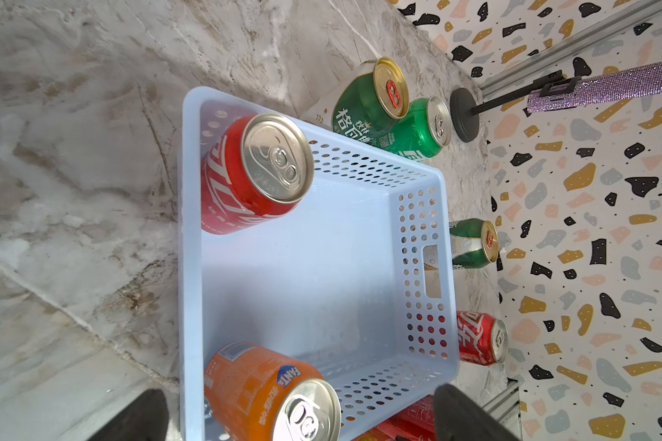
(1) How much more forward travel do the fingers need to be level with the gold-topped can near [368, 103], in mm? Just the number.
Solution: 219
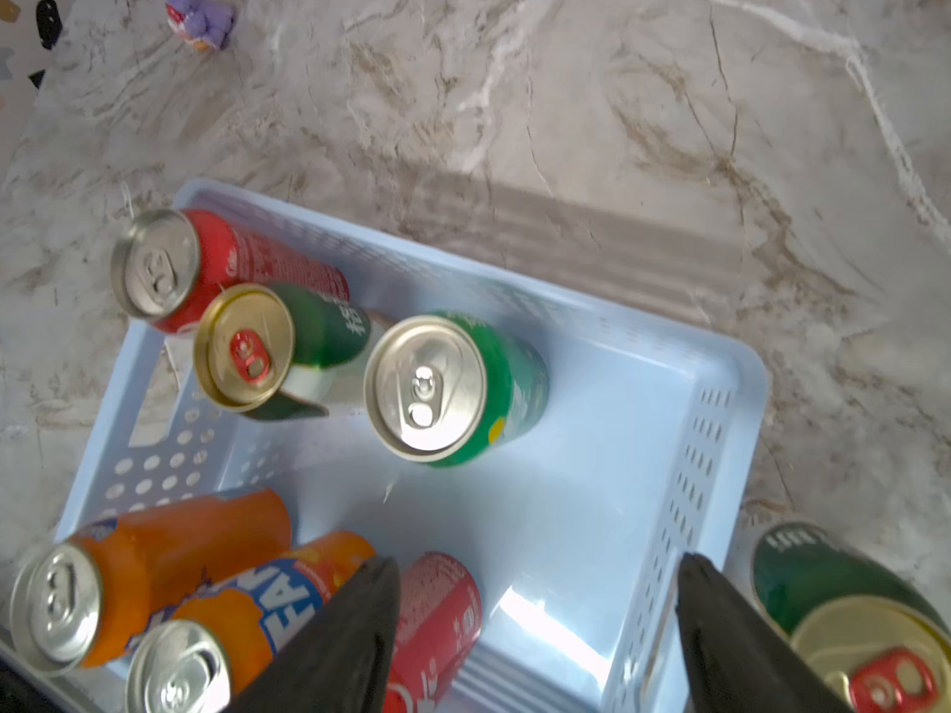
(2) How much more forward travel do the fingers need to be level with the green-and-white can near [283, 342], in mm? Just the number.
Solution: 104
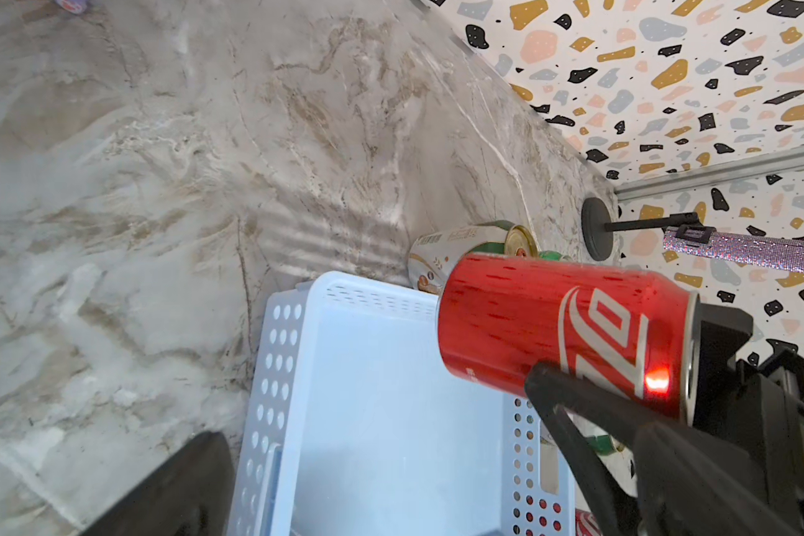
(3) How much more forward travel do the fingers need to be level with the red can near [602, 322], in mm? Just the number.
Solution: 66
